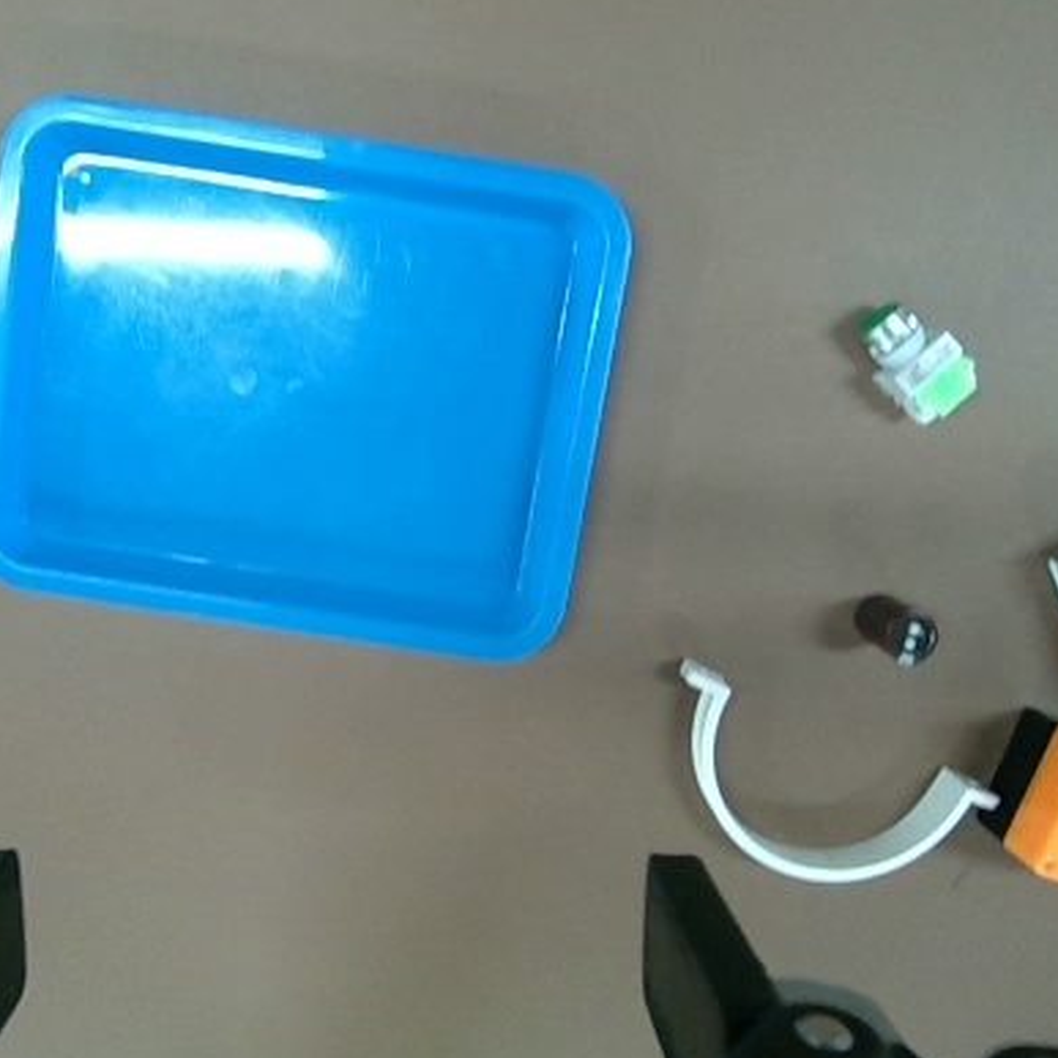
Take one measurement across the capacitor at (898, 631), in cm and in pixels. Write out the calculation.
Real size: about 4.9 cm
Edges: (853, 606), (932, 650)
Apparent size = sqrt((932 - 853)^2 + (650 - 606)^2) = 90 px
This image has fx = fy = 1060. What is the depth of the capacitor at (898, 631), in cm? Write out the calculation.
Distance = focal length * real size / apparent size = 1060 * 4.9 / 90 = 57.7 cm
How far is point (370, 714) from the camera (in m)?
0.624
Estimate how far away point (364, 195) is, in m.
0.572
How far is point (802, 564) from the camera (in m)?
0.607
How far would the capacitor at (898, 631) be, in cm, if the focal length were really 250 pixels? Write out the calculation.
Distance = focal length * real size / apparent size = 250 * 4.9 / 90 = 13.6 cm
